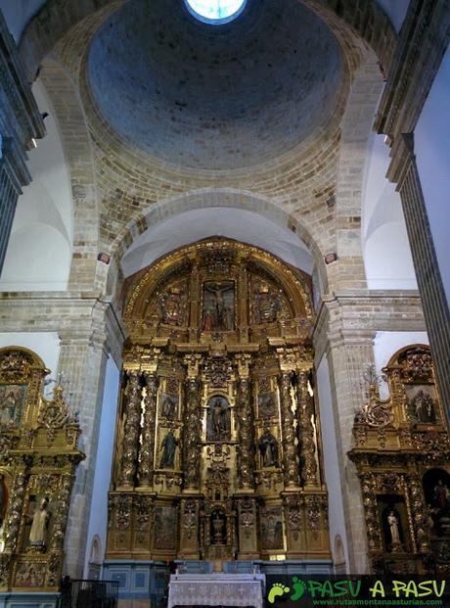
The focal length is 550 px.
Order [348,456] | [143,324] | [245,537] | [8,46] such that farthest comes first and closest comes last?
[143,324], [245,537], [348,456], [8,46]

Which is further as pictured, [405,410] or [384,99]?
[405,410]

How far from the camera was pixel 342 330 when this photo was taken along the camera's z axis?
11.7 metres

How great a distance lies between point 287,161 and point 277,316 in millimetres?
4251

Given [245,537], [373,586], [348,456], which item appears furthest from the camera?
[245,537]

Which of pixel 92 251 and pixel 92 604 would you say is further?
pixel 92 251

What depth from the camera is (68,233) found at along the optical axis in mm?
12898

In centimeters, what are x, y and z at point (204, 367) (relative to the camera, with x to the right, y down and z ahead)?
(-54, 171, 1491)

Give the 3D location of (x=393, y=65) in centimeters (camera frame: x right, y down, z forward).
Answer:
(202, -286, 663)

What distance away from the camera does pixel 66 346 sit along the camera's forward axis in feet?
39.0

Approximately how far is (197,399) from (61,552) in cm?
542

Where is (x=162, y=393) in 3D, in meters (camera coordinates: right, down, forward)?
(-1.61, 2.31, 14.38)

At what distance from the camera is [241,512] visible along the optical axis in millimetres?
12875

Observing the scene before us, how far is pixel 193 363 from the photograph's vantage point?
48.3 ft

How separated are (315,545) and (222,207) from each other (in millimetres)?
8358

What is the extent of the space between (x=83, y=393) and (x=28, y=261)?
370cm

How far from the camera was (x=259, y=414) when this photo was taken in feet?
46.9

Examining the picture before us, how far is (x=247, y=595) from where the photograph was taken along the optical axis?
9.10 m

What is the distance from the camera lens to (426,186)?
21.1 ft

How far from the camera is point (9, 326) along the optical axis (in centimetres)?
1227

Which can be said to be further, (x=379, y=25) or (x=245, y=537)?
(x=245, y=537)

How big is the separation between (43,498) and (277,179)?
876 centimetres

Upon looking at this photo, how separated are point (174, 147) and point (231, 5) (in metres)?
4.06
